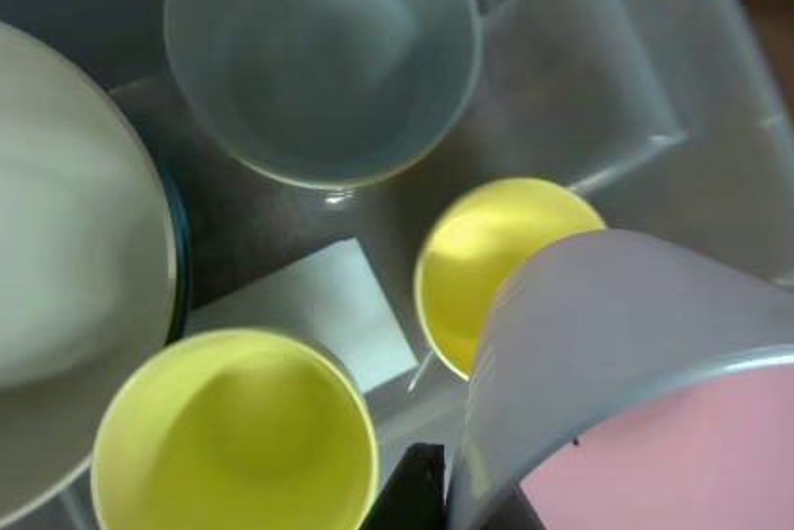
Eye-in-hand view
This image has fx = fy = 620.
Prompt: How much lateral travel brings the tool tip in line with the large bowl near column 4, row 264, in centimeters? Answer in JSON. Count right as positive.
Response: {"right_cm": -17.5}

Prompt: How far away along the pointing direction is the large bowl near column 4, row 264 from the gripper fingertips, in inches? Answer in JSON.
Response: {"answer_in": 5.8}

